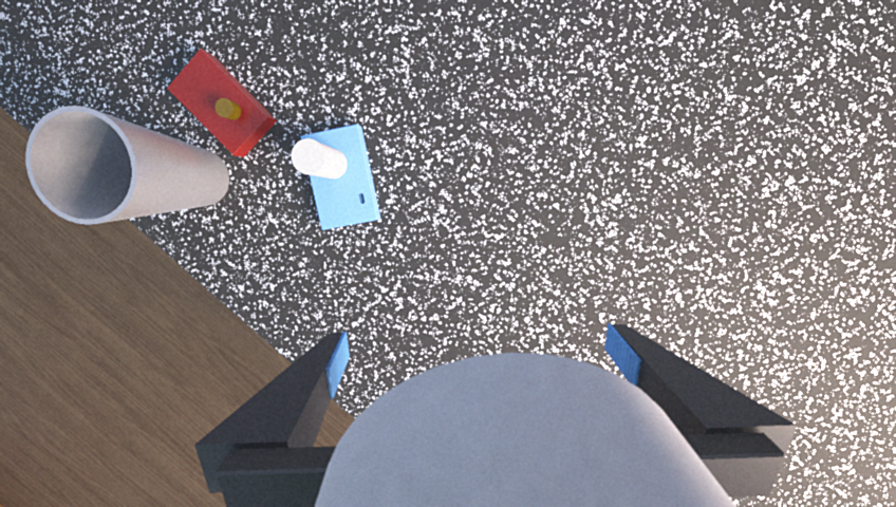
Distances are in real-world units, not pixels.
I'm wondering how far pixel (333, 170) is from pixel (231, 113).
93 mm

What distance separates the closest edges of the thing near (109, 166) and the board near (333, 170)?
72 mm

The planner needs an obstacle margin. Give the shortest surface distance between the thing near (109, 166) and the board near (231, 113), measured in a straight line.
14 mm

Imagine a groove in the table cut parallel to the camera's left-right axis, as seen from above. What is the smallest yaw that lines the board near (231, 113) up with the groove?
46°

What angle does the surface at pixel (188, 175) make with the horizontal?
84°

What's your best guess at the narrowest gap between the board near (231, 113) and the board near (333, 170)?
28 mm

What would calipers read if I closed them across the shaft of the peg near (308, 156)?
24 mm

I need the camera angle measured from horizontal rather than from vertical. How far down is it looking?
82°

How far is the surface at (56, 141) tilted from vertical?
6°

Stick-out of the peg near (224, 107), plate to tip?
10 mm

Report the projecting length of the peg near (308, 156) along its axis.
46 mm

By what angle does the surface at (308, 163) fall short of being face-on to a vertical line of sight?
0°

